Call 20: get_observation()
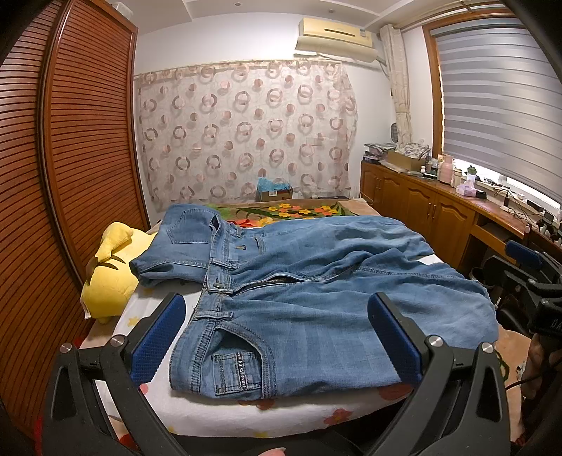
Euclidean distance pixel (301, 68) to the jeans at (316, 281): 223.8 centimeters.
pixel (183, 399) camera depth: 18.1 centimeters.
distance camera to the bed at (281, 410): 17.5 centimeters.
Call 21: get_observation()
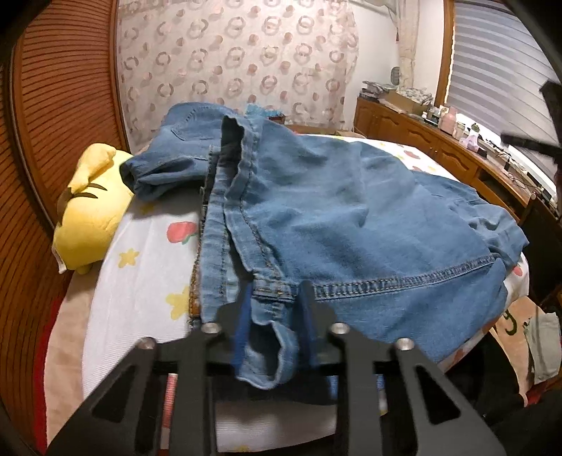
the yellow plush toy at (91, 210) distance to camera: 33.9 centimeters.
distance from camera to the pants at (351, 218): 16.9 centimeters.
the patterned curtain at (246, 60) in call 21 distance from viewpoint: 146.3 centimeters.
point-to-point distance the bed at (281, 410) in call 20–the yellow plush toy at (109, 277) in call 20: 55.8 centimeters.
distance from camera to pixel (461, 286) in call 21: 13.5 centimeters.
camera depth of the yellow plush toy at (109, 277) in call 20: 47.4 centimeters.
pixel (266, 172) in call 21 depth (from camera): 18.1 centimeters.
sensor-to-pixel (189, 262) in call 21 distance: 18.4 centimeters.
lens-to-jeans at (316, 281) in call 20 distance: 34.5 centimeters.
